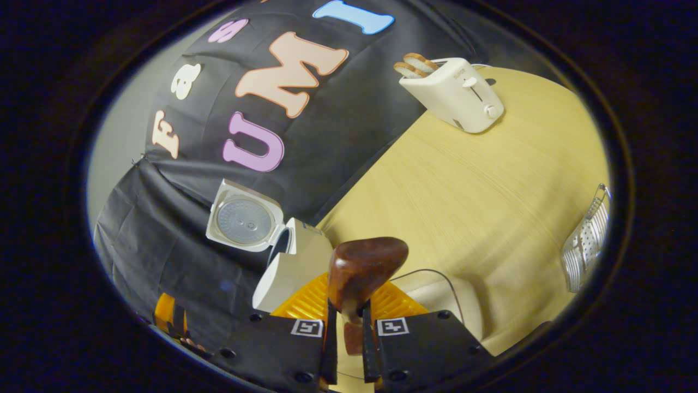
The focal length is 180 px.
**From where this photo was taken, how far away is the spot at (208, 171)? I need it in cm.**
Approximately 60.4 cm.

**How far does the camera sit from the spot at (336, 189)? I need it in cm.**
Roughly 76.5 cm from the viewpoint.

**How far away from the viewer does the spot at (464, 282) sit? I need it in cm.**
18.4 cm or so.

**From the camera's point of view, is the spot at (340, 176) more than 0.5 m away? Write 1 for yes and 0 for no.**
1

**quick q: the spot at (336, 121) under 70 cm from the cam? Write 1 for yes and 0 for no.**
1

